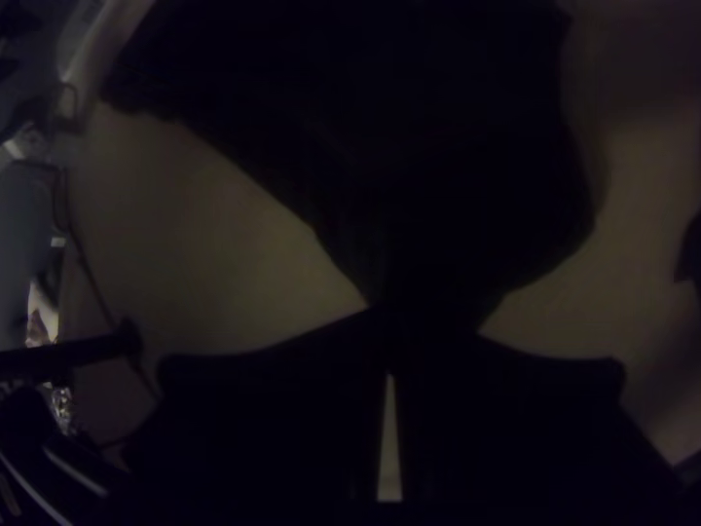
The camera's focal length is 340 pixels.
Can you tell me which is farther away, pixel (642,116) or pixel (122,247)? pixel (122,247)
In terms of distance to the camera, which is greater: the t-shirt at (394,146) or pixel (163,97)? pixel (163,97)
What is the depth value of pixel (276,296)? approx. 23.9cm
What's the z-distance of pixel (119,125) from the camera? approx. 32.8cm
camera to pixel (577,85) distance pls approx. 15.1cm
